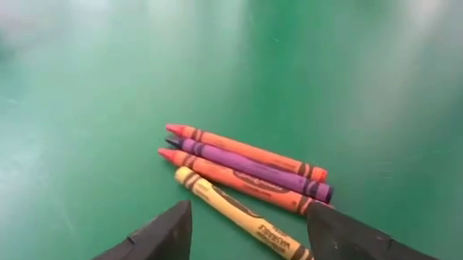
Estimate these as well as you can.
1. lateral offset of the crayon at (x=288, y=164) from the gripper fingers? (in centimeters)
2.1 cm right.
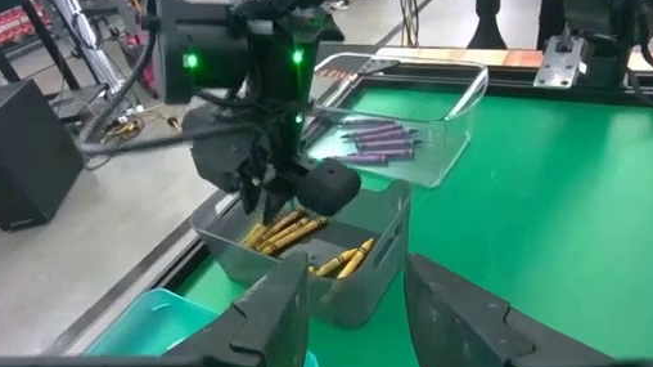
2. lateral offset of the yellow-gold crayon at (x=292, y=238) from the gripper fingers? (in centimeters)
4.3 cm left.
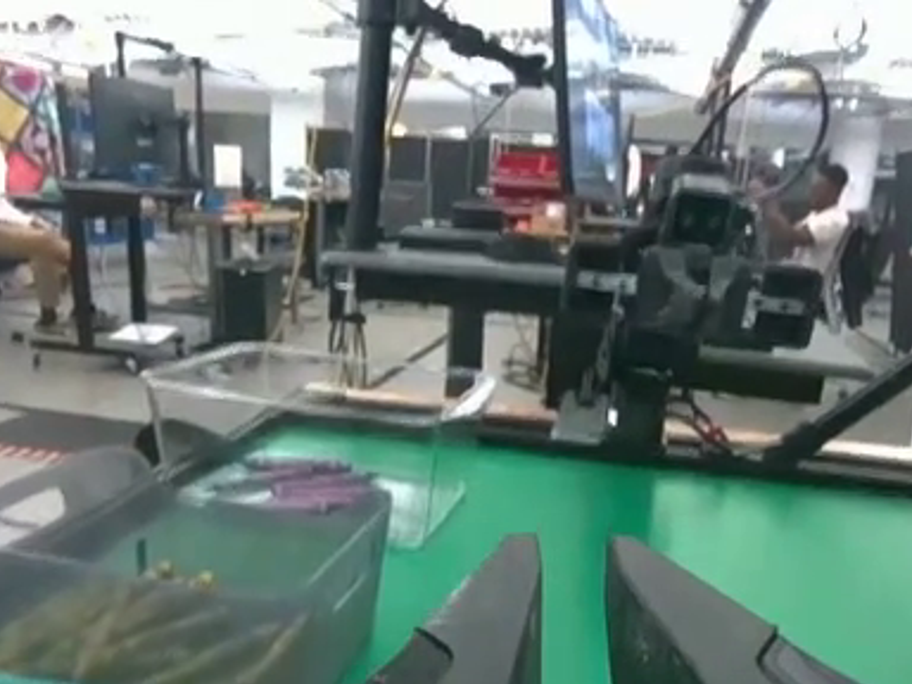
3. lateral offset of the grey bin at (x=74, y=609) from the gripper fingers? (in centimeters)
20.0 cm left.
